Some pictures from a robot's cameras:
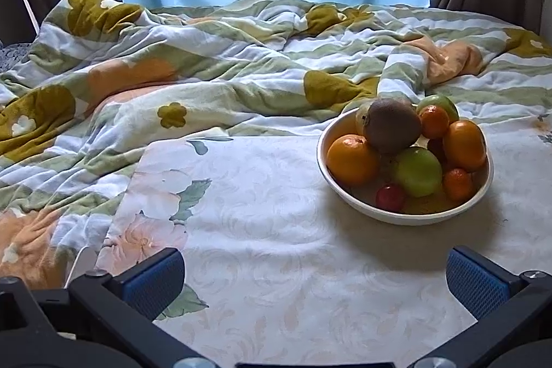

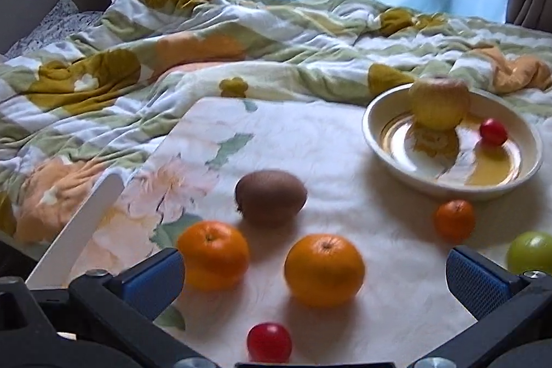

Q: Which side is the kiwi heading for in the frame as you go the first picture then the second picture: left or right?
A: Left.
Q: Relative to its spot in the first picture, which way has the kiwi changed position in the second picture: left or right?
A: Left.
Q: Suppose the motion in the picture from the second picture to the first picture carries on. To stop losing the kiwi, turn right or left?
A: Right.
